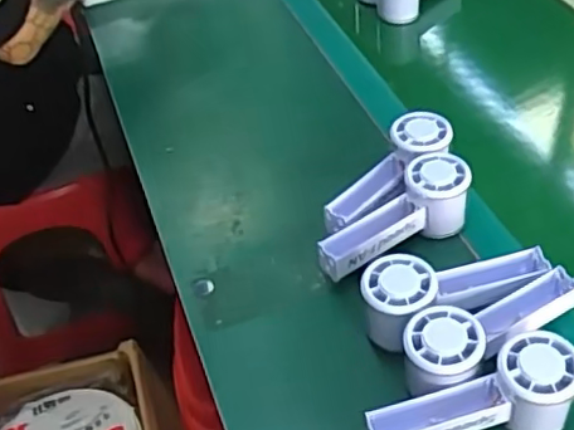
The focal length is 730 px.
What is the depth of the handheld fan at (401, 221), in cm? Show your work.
Endpoints: (317, 245), (471, 184)
Real size: about 14.7 cm
Apparent size = sqrt((471 - 317)^2 + (245 - 184)^2) = 166 px
Depth = focal length * real size / apparent size = 730 * 14.7 / 166 = 64.6 cm
